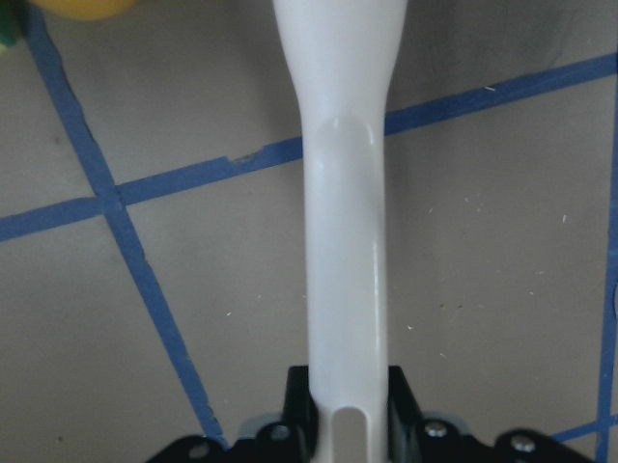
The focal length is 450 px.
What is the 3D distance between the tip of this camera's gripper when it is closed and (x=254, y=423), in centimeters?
12.0

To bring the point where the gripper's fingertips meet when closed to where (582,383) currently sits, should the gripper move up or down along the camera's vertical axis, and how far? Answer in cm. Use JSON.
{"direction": "down", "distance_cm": 3.9}

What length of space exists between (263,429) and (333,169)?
73mm

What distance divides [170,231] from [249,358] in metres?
0.082

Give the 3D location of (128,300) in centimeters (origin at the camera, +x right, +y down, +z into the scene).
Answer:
(-8.8, 3.3, 21.7)

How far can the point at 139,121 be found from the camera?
0.186m

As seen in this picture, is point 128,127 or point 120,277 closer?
point 128,127

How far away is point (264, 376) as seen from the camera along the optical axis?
247 mm

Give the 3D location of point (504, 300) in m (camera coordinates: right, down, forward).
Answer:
(0.108, 0.038, 0.250)

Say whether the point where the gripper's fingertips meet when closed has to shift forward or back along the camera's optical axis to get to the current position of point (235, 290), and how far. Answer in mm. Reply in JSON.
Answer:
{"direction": "forward", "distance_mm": 63}

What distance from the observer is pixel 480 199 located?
223 millimetres

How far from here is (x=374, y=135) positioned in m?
0.131

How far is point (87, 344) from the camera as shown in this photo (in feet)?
0.732

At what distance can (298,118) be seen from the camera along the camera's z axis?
0.194 meters

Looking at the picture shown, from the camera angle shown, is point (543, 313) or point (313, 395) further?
point (543, 313)

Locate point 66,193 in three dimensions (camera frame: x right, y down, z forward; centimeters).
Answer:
(-10.5, -1.7, 19.3)

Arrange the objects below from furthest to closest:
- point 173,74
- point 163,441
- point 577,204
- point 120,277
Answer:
1. point 163,441
2. point 577,204
3. point 120,277
4. point 173,74

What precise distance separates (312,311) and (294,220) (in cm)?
8.4

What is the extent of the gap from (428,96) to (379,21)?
0.264ft

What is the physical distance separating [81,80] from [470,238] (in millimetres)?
192

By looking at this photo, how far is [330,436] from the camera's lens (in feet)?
0.436

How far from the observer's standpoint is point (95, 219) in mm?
199

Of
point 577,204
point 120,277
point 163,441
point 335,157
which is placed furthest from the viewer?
point 163,441

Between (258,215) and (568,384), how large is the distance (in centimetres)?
22.9

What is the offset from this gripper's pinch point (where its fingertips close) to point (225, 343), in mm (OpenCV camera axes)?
(-57, 0, 74)

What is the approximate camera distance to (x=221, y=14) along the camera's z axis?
175 mm

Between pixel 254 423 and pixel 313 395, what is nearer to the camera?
pixel 313 395
